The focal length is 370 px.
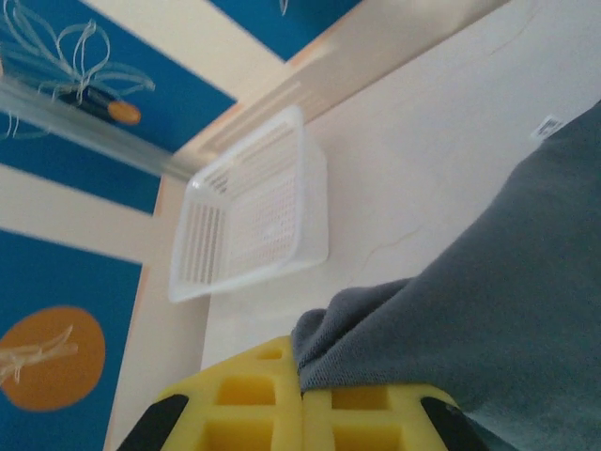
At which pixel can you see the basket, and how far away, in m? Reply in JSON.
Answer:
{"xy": [258, 211], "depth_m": 0.718}

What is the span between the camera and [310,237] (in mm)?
503

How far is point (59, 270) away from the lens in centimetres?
63.8

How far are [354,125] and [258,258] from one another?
0.287 m

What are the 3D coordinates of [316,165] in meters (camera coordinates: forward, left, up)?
(0.573, -0.028, 0.093)

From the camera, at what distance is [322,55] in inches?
22.24

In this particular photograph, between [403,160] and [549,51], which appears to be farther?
[403,160]

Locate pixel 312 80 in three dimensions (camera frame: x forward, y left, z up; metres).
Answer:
(0.610, -0.022, 0.241)

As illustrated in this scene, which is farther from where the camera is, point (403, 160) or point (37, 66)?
point (37, 66)

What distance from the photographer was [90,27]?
0.537 m

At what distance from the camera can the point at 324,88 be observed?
626 mm

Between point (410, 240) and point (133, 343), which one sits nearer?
point (410, 240)

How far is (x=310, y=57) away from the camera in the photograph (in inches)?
22.42

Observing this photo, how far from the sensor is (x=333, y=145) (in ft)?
2.063

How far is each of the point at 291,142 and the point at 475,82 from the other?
28.6 cm

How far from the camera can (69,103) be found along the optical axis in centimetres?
69.0

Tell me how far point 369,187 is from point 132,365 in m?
0.533

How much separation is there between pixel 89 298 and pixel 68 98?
37.0 cm

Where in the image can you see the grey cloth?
(488,311)
